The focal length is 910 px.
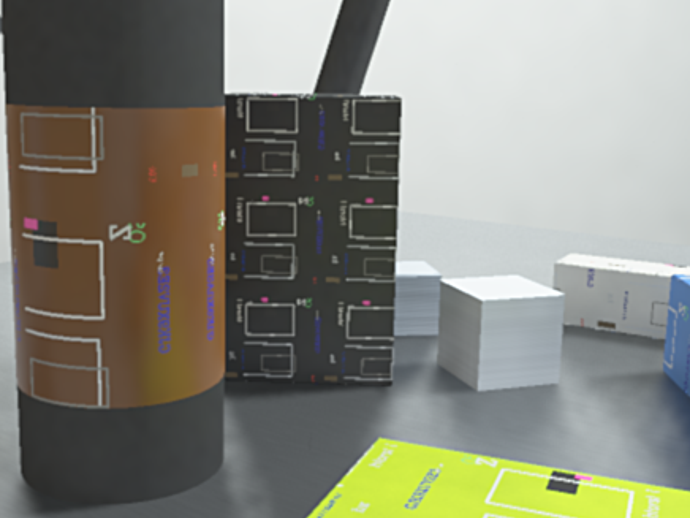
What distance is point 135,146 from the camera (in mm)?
334

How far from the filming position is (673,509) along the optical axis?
13.56 inches

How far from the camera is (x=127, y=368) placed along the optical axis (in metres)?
0.35

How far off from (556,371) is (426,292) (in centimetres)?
11.3

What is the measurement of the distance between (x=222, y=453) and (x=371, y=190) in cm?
16.4

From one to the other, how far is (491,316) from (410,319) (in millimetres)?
111

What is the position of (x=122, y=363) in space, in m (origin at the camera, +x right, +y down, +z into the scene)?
(-0.086, 0.040, 0.348)

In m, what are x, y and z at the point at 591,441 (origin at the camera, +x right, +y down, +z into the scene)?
(0.117, 0.086, 0.439)

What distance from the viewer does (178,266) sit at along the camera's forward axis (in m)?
0.35

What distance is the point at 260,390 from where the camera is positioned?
0.49 m

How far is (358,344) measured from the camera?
503mm

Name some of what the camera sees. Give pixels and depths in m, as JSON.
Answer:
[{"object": "box", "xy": [310, 236], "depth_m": 0.492}, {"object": "block", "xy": [500, 331], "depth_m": 0.503}]

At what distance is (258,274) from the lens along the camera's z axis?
1.628ft

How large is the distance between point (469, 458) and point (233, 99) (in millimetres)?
222

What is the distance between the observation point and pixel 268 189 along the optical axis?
1.598ft
